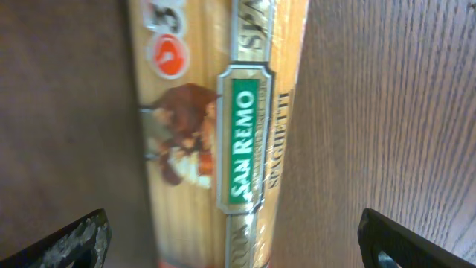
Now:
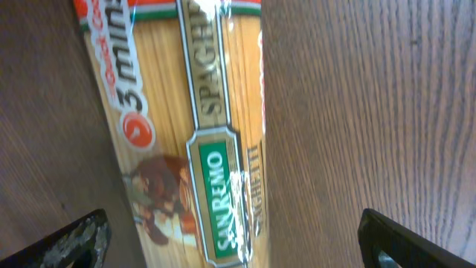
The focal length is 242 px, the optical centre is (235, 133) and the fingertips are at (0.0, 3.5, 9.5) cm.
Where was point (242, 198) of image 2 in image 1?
[264, 146]
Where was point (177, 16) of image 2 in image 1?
out of view
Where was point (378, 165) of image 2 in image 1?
[402, 135]
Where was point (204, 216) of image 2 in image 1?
[224, 157]
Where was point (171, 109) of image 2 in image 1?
[208, 35]
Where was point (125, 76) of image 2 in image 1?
out of view
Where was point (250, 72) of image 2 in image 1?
[296, 11]
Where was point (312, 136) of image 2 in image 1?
[341, 96]
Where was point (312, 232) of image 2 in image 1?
[320, 196]
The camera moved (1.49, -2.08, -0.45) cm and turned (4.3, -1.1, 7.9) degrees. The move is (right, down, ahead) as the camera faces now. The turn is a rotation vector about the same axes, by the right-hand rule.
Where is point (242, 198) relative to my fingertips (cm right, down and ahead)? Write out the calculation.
In image 1: (264, 146)
Lens distortion: small
Corrected for the turn = (264, 146) rotated by (-4.3, 1.1, -7.9) degrees = (272, 160)
Parallax in y = 160 - 198 = -38 px
Pixels from centre = 160 - 133 = 27 px
Depth = (focal length * move down - pixels from centre * move ahead) / parallax = (242 * (-2.08) - 27 * (-0.45)) / (-38) = (-503.36 - (-12.15)) / (-38) = -491.21 / (-38) = 12.9 cm
Right of the camera = (x - centre x) * depth / focal length = (242 - 235) * 12.9 / 242 = 0.4 cm
Down from the camera = (y - centre y) * depth / focal length = (198 - 133) * 12.9 / 242 = 3.5 cm
Offset = (right, down, depth) - fingertips = (0.4, 3.5, 12.9) - (0.0, 3.5, 9.5) = (0.4, 0.0, 3.4) cm
Between the fingers? no
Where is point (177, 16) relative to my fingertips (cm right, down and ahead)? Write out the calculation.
In image 1: out of view, so can't triangulate
Estimated depth: about 9.6 cm
Right of the camera = (x - centre x) * depth / focal length = (177 - 235) * 9.6 / 242 = -2.3 cm
Down from the camera = (y - centre y) * depth / focal length = (16 - 133) * 9.6 / 242 = -4.6 cm
Offset = (right, down, depth) - fingertips = (-2.3, -4.6, 9.6) - (0.0, 3.5, 9.5) = (-2.3, -8.1, 0.1) cm
Between the fingers? no
